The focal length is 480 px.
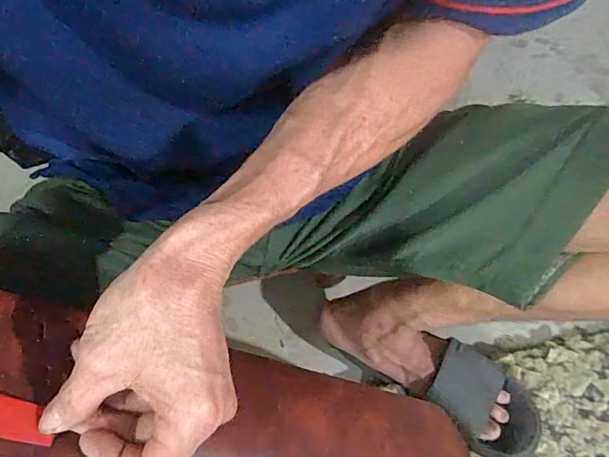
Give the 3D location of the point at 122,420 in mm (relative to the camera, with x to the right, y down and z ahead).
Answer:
(-102, 106, 248)

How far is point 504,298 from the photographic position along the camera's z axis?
17.09 inches

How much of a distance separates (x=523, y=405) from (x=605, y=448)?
0.101m

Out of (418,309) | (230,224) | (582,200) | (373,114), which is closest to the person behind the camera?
(230,224)

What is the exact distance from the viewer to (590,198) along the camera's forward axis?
0.392m

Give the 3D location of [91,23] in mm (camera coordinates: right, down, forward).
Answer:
(-121, -114, 263)

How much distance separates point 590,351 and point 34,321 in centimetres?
66.1

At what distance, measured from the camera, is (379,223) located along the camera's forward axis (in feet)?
1.520

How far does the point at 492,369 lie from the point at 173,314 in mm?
501

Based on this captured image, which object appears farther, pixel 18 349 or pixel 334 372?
pixel 334 372

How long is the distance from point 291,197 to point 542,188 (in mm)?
234

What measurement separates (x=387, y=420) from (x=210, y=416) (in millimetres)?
233

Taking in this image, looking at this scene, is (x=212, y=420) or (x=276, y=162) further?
(x=276, y=162)

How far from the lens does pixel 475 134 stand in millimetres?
431

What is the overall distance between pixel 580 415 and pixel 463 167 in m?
0.388

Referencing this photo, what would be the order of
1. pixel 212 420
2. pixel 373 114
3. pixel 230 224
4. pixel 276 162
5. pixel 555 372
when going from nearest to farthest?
pixel 212 420
pixel 230 224
pixel 276 162
pixel 373 114
pixel 555 372

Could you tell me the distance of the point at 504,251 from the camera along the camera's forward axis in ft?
1.412

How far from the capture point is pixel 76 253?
0.355m

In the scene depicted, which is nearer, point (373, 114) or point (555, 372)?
point (373, 114)

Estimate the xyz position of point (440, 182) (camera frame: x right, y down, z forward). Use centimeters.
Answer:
(11.3, -3.8, 43.9)

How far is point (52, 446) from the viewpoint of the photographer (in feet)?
0.787

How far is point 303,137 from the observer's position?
0.286m

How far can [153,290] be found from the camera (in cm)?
21.9
